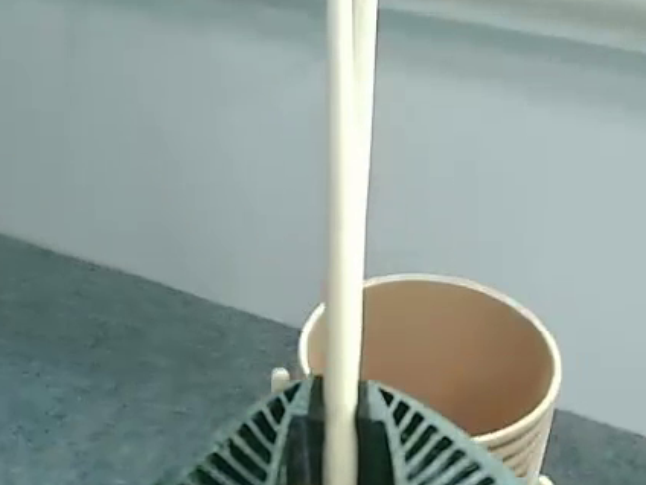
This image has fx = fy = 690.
Q: What is the distance between the camera and point [246, 295]?
[a] 1.239 metres
[b] 1.867 metres
[c] 0.823 metres
[d] 0.546 metres
A: [d] 0.546 metres
Q: How far off is point [189, 252] from whoever took this picture?
[a] 1.034 metres
[b] 0.557 metres
A: [b] 0.557 metres
Q: Is the distance from the camera to point [307, 313] greater than the distance to point [623, 379]?
[a] No
[b] Yes
A: [b] Yes
Q: Depth order question: does point [406, 421] come after point [40, 167] going away from the camera?
[a] Yes
[b] No
A: [b] No
Q: What distance is there between point [468, 224] and point [40, 167]?
[a] 0.364 metres
[b] 0.524 metres
[c] 0.253 metres
[d] 0.755 metres
A: [a] 0.364 metres
Q: How much distance separates the camera from point [468, 224]?
[a] 0.437 metres
[b] 0.271 metres
A: [a] 0.437 metres
